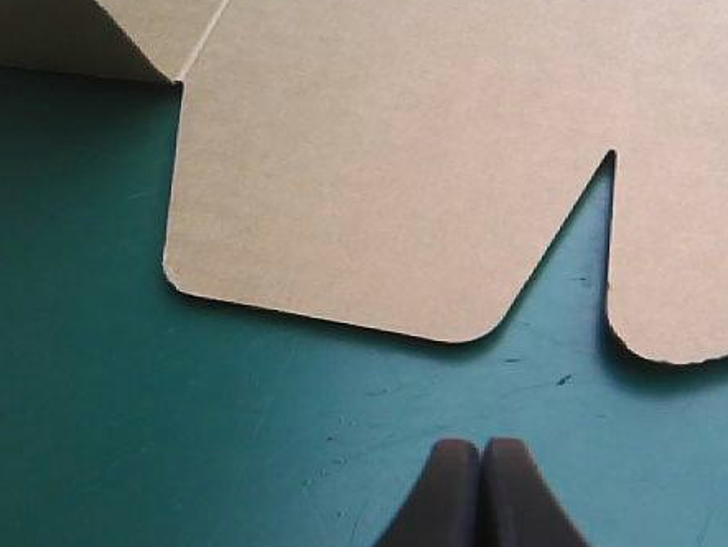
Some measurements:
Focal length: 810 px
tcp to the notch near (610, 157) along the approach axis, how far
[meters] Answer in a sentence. Along where the gripper points, the separation between its tips and the notch near (610, 157) is 0.190 meters.
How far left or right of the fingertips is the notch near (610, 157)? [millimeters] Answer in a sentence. The lateral offset of the notch near (610, 157) from the gripper fingertips is 49 millimeters to the right.
